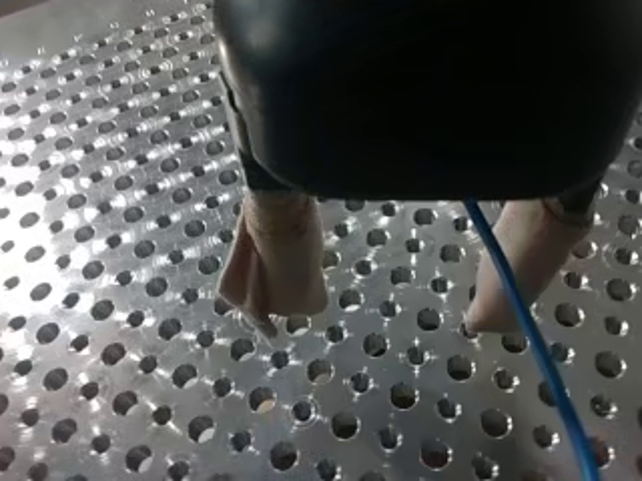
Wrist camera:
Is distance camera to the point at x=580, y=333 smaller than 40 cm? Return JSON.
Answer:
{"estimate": true}
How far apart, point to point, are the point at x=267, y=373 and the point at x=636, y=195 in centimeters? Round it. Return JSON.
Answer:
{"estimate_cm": 15}
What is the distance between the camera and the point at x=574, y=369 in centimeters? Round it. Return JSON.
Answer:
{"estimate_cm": 18}
